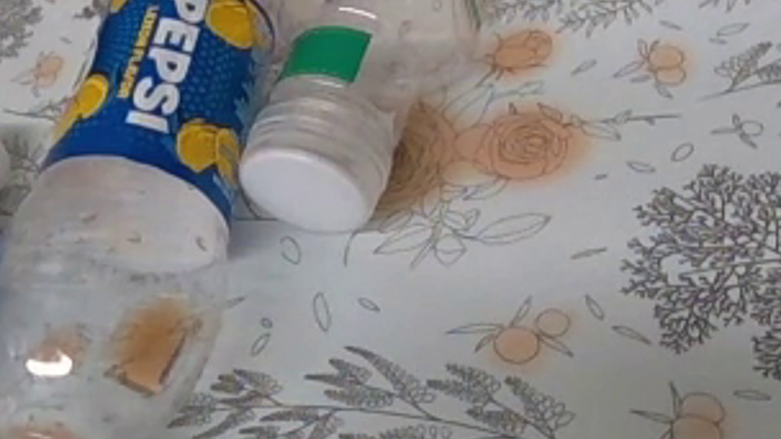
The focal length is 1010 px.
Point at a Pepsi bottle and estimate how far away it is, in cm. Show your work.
Position in the image: (134, 175)
Edge pixels: (29, 189), (226, 250)
Span in the image = √((226 - 29)² + (250 - 189)²) = 206 px
True span ≈ 5.4 cm
Depth = focal length · true span / span in the image = 1010 · 5.4 / 206 = 26.5 cm
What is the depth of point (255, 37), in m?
0.311
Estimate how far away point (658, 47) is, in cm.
31.2
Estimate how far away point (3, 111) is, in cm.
38.7
